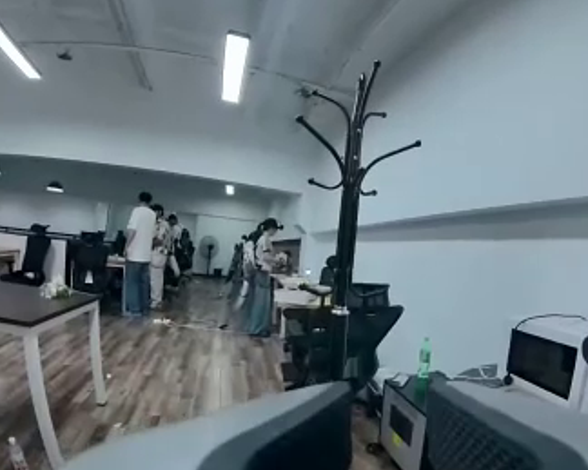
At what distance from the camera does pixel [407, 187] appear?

7 ft.

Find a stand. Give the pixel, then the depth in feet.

[351, 207], 3 ft

